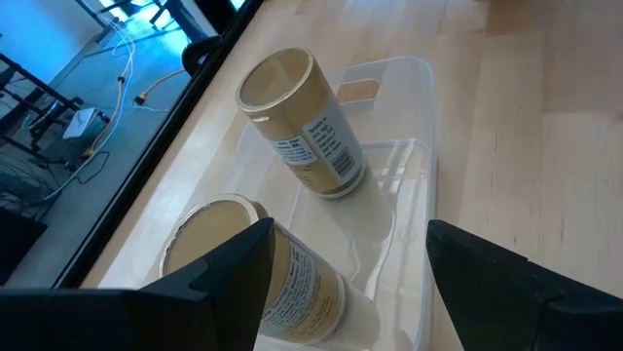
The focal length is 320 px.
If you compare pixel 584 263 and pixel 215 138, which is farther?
pixel 215 138

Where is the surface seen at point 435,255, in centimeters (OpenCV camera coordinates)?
(3.8, 2.4, 9.8)

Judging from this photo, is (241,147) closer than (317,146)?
No

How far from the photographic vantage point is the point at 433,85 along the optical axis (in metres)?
0.30

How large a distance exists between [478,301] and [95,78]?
4732 mm

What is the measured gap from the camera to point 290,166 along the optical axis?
0.782ft

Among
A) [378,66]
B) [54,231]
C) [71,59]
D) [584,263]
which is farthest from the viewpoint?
[71,59]

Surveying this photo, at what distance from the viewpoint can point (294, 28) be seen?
0.48 metres

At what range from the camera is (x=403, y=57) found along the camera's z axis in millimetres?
339

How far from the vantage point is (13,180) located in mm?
2578

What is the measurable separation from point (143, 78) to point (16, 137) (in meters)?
1.24

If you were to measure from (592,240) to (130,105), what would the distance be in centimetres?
340.6

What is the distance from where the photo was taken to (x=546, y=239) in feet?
0.64

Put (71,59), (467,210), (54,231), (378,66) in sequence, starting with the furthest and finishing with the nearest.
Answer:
(71,59) > (54,231) > (378,66) > (467,210)

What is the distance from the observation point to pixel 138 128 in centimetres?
261.4

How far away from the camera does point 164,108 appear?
8.555 feet

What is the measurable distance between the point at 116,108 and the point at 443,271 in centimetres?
361.1

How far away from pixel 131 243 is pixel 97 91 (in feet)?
13.13

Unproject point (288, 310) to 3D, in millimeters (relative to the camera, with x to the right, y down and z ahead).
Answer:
(-13, 67, 160)

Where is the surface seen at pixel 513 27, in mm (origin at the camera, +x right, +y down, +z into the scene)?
(189, -143, 296)

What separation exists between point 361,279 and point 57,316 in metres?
0.21

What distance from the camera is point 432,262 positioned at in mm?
101

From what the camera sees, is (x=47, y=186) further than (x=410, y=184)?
Yes
